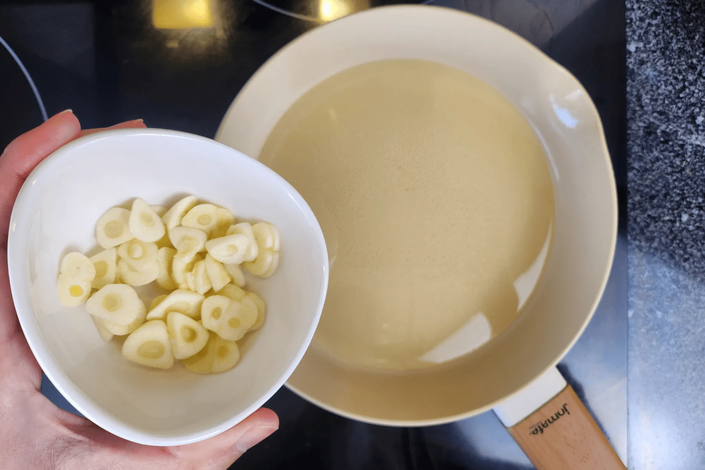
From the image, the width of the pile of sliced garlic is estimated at 9 centimetres.
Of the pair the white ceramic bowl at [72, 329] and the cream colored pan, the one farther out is the cream colored pan.
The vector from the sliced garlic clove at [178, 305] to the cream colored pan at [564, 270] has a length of 21 centimetres.
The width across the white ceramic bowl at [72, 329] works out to 12 centimetres.
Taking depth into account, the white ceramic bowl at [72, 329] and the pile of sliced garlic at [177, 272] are 5 centimetres apart.
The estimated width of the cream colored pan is 26 centimetres.
